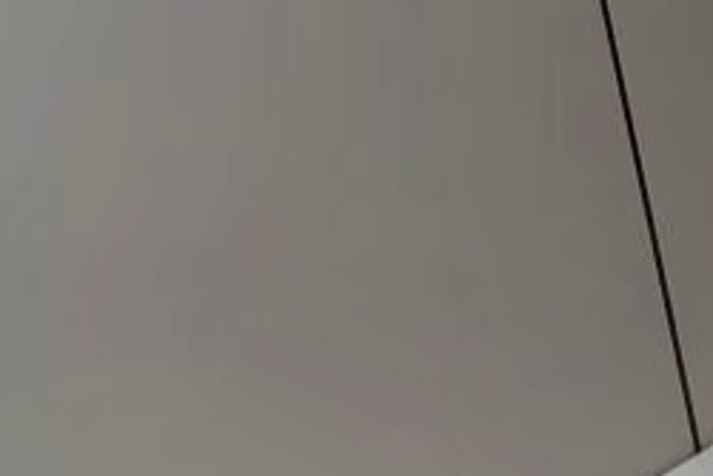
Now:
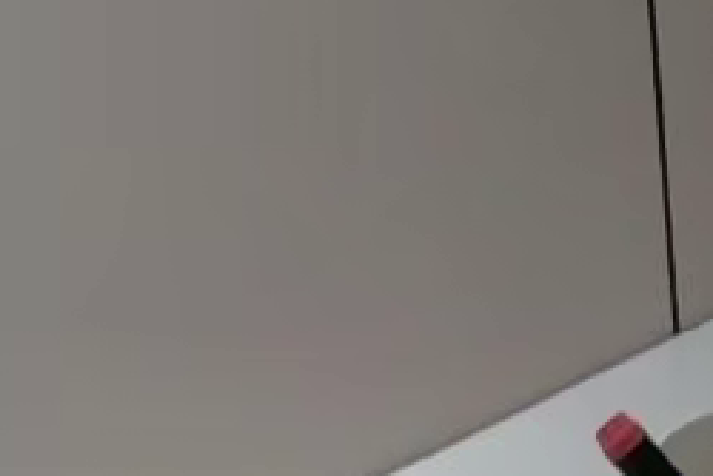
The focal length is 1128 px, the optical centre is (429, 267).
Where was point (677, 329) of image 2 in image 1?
[698, 446]
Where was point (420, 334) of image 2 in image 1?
[438, 475]
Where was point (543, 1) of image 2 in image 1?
[526, 145]
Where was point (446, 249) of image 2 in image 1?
[455, 390]
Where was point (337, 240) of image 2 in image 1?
[347, 391]
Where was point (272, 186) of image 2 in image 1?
[278, 346]
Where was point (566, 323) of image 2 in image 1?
[584, 451]
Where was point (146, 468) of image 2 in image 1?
out of view
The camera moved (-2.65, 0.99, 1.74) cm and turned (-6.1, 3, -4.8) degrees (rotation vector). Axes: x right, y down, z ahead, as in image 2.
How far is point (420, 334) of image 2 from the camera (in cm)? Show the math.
In image 1: (438, 475)
Lens distortion: small
With the camera's turn undone = (438, 475) rotated by (6.1, -3, 4.8) degrees = (367, 351)
Shift in x = 367 - 420 = -53 px
Pixels from centre = 367 - 429 = -62 px
Depth = (focal length * move right - pixels from centre * move ahead) / shift = (1128 * (-2.65) - (-62) * 1.74) / (-53) = (-2989.2 - (-107.88)) / (-53) = -2881.32 / (-53) = 54.4 cm
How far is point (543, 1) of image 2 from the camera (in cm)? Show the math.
In image 1: (526, 145)
Lens distortion: small
With the camera's turn undone = (526, 145) rotated by (6.1, -3, 4.8) degrees = (483, 29)
Shift in x = 483 - 543 = -60 px
Pixels from centre = 483 - 429 = 54 px
Depth = (focal length * move right - pixels from centre * move ahead) / shift = (1128 * (-2.65) - 54 * 1.74) / (-60) = (-2989.2 - 93.96) / (-60) = -3083.16 / (-60) = 51.4 cm
